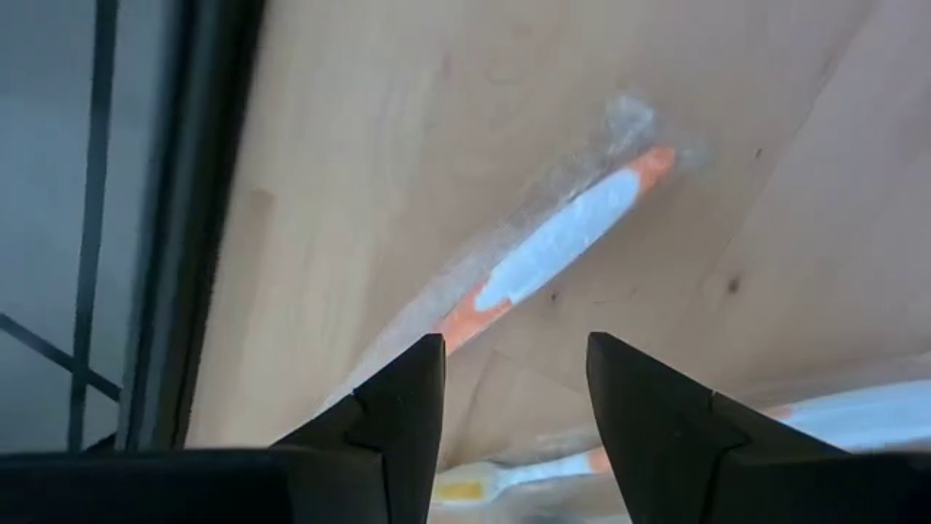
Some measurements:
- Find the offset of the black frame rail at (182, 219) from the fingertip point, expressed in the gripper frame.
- 11.0 centimetres to the left, 1.5 centimetres up and 6.1 centimetres forward in the hand's frame.
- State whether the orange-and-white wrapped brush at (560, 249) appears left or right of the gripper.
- Easy: right.
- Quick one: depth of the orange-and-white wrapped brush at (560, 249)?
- Its depth is about 13.9 centimetres.
